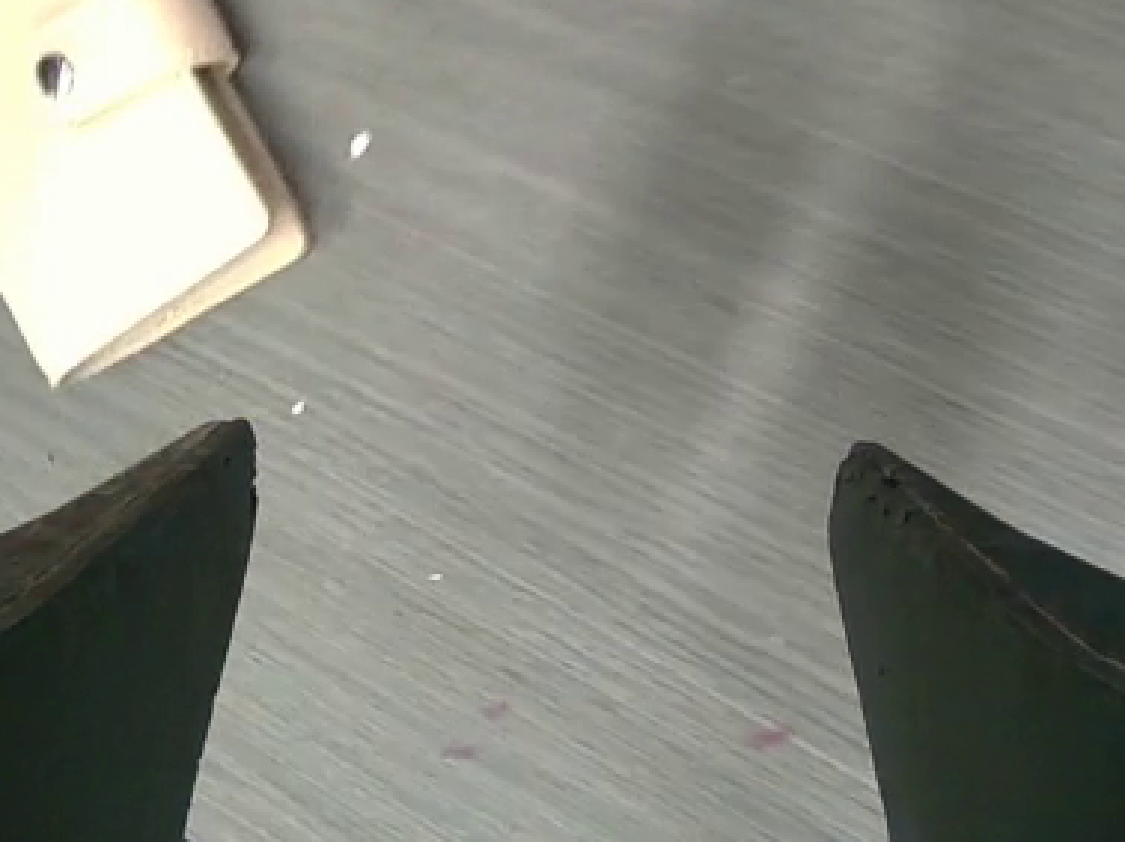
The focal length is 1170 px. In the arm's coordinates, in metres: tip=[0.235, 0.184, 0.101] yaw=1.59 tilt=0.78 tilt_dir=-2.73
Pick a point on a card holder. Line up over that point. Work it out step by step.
Card holder: pixel (61, 63)
Going straight down, the gripper lands at: (700, 341)
Error right in the image: about -0.134 m
Error up in the image: about 0.055 m
Image right, in the arm's axes = (cos(yaw), sin(yaw)) = (cos(1.59), sin(1.59)) = (-0.019, 1.000)
Image up, in the arm's axes = (-sin(yaw), cos(yaw)) = (-1.000, -0.019)
Move = error right * image right + error up * image up = -0.134 * (-0.019, 1.000) + 0.055 * (-1.000, -0.019) = (-0.052, -0.135) m
New position = tip + move = (0.235, 0.184) + (-0.052, -0.135) = (0.183, 0.049) m
Length of the move = sqrt((-0.052)^2 + (-0.135)^2) = 0.145 m
Lined up before moving (within 0.02 m)? 0.145 >= 0.02, so no
